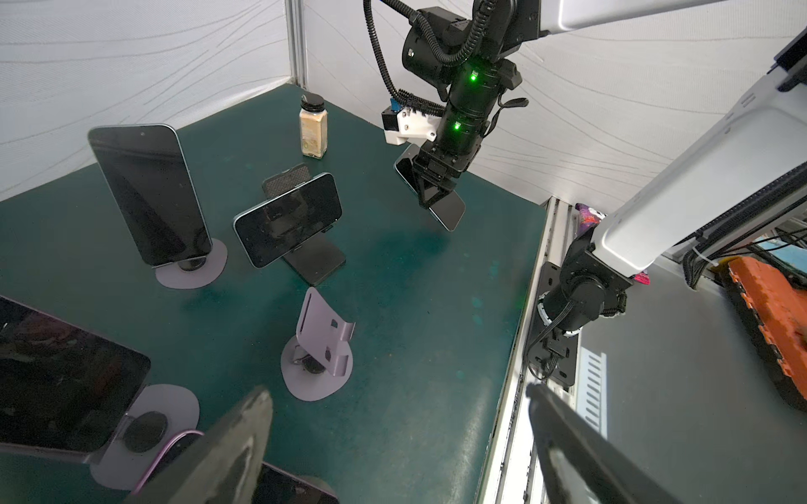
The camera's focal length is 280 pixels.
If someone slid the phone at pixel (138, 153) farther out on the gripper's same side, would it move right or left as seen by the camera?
left
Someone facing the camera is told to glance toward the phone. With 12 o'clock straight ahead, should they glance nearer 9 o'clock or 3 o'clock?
3 o'clock
